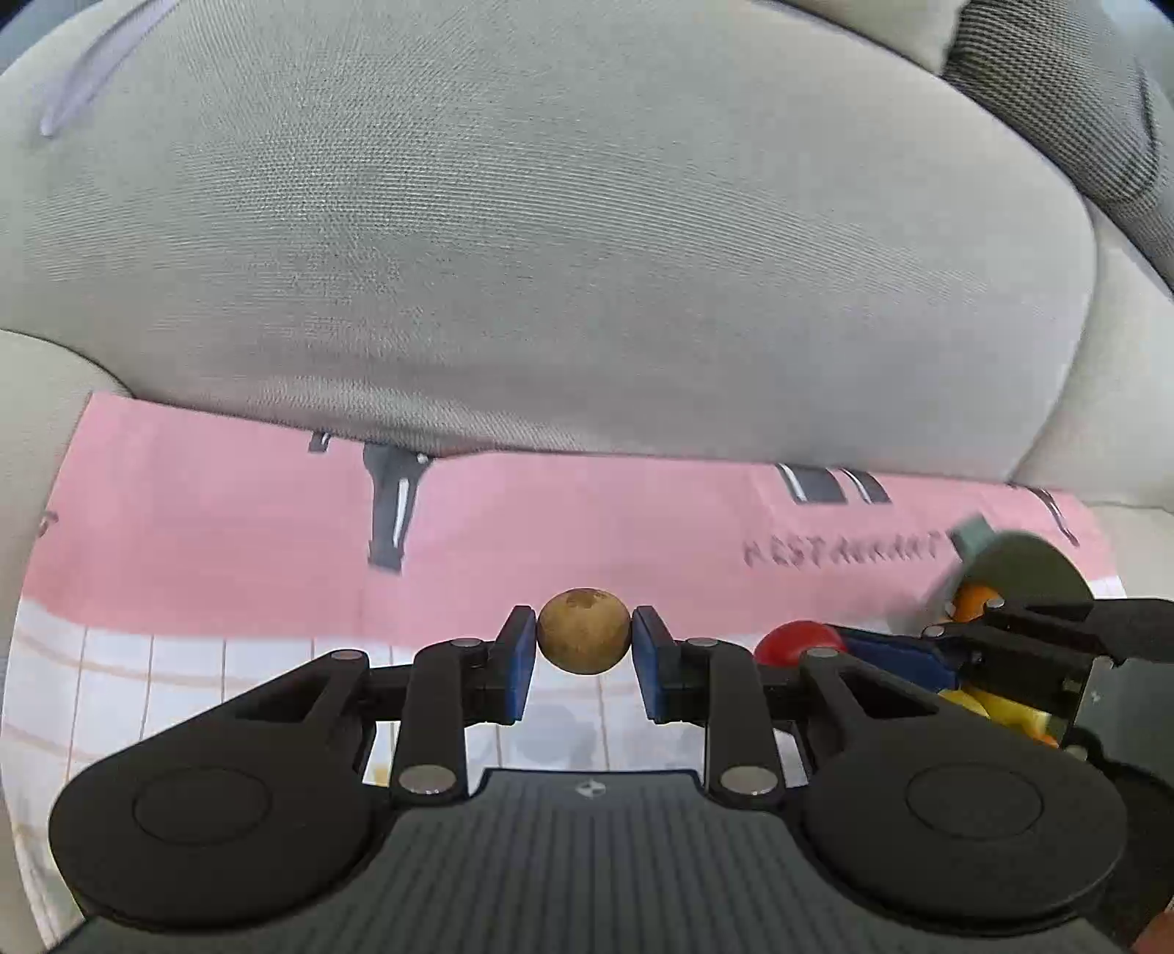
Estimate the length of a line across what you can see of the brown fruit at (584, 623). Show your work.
Physical size ≈ 2.3 cm
Edge pixels: (584, 588), (584, 674)
Apparent size = 674 − 588 = 86 px
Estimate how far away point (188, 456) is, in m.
0.24
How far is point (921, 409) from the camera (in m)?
0.34
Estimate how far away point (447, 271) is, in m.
0.24
